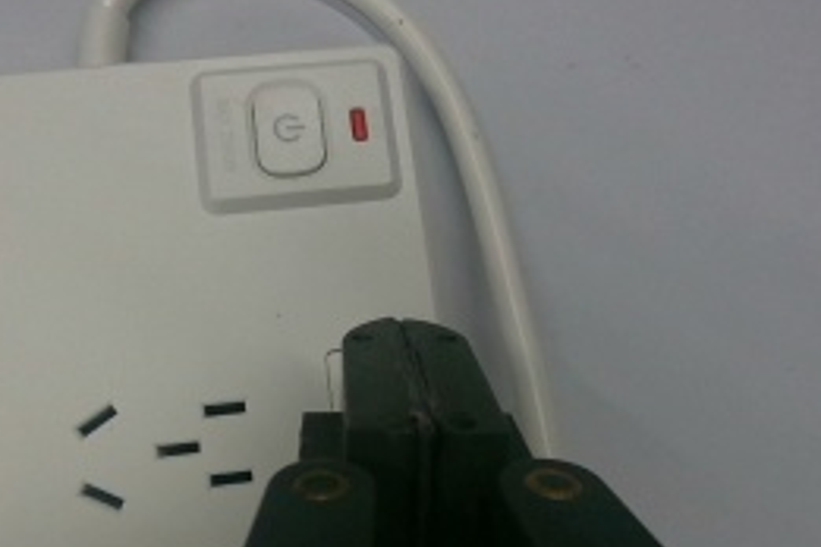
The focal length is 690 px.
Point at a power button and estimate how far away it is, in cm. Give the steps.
Pixel: (287, 102)
Edges: (284, 82), (293, 173)
Size in the image = √((293 − 284)² + (173 − 82)²) = 91 px
Actual size ≈ 1.8 cm
Distance from the camera = focal length × actual size ÷ size in the image = 690 × 1.8 ÷ 91 = 13.6 cm
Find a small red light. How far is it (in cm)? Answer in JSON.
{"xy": [357, 111], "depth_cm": 13.2}
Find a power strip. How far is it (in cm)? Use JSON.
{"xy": [202, 224], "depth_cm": 13.0}
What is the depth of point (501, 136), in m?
0.16
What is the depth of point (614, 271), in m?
0.16
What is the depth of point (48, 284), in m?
0.13
